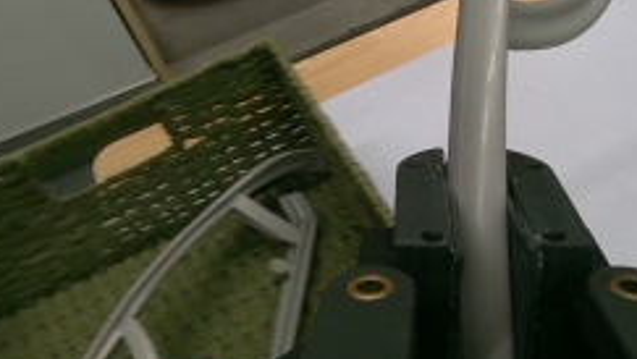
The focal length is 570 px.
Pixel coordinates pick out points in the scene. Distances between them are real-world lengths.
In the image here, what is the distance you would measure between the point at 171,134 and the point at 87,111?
4.103 feet

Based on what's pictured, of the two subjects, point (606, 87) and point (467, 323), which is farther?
point (606, 87)

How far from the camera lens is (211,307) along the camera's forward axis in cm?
38.4

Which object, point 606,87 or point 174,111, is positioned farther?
point 606,87

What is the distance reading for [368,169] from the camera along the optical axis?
442mm

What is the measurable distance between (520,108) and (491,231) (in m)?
0.390

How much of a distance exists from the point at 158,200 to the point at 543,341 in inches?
14.40

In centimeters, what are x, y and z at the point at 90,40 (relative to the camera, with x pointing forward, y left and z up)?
(143.3, 52.8, 32.9)

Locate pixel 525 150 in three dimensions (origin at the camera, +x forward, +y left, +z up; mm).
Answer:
(415, -157, 22)

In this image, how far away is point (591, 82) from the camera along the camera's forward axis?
0.444 m

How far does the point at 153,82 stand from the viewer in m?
1.564

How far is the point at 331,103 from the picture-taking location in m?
0.500

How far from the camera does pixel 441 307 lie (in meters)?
0.079

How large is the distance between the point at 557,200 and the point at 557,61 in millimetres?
435

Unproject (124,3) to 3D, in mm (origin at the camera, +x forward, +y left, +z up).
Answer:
(1417, 449, 415)

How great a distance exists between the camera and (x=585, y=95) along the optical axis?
0.435 meters

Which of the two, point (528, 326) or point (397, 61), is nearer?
point (528, 326)

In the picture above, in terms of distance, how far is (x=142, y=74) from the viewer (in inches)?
60.59

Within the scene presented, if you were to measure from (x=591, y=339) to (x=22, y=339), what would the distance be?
0.414m

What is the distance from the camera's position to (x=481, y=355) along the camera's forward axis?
0.082 meters

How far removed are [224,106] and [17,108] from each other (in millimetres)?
1255

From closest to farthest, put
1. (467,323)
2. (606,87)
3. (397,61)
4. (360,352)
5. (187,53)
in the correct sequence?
(360,352) < (467,323) < (606,87) < (397,61) < (187,53)

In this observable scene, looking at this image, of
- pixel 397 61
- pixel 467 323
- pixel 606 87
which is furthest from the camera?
pixel 397 61
